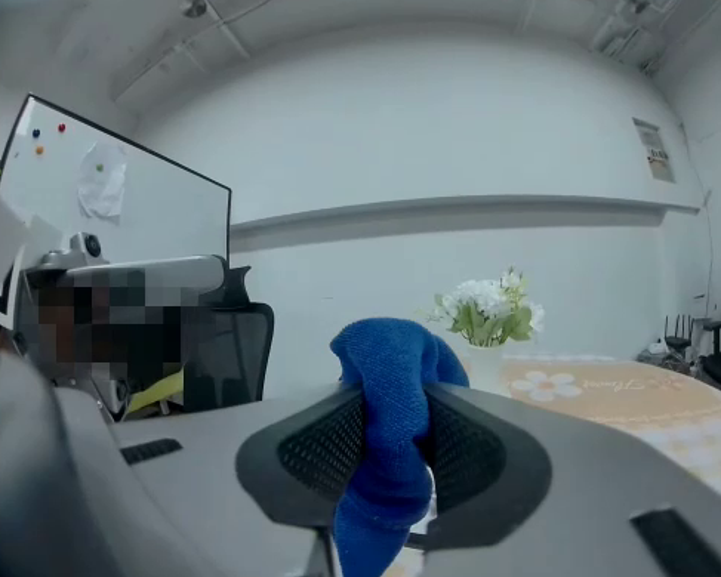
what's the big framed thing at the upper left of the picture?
a whiteboard
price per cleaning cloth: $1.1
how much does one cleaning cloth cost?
one cleaning cloth costs $1.1.
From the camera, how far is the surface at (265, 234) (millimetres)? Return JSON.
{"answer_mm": 1448}
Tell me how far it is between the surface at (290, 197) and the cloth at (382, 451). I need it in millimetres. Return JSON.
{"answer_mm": 1362}
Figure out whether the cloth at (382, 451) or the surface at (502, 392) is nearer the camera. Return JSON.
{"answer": "cloth at (382, 451)"}
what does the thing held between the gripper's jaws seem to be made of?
it looks like soft, textured fabric.
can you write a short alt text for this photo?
a gripper holds up a bunched blue cloth in a white-walled room, with a vase of white flowers on a table behind it.
